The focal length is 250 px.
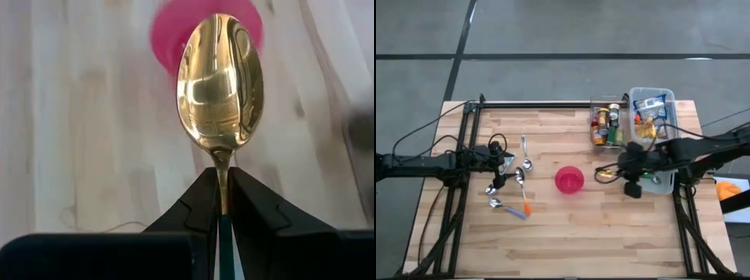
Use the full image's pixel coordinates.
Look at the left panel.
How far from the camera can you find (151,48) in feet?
1.03

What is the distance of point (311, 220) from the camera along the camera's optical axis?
62 mm

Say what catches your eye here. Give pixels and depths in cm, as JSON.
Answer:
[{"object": "gold-coloured metal spoon", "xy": [220, 82], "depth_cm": 9.8}]

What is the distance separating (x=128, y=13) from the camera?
331mm

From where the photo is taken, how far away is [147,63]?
31.2 cm

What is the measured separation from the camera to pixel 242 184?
0.09 m

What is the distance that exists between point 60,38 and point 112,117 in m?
0.13

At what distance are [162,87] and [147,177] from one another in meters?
0.11

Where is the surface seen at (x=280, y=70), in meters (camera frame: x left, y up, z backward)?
(-0.111, 0.082, -0.293)

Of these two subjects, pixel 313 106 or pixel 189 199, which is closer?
pixel 189 199

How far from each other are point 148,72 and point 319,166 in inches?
8.75

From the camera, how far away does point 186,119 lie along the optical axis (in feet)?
0.33

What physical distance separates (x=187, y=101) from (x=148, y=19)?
271mm

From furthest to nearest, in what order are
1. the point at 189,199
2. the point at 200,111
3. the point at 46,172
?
the point at 46,172, the point at 200,111, the point at 189,199

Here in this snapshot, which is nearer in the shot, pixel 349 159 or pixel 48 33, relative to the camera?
pixel 349 159

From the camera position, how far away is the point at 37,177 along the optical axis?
0.29 meters

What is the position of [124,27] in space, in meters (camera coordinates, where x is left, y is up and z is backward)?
(0.079, 0.144, -0.327)

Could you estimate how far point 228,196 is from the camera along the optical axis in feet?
0.32
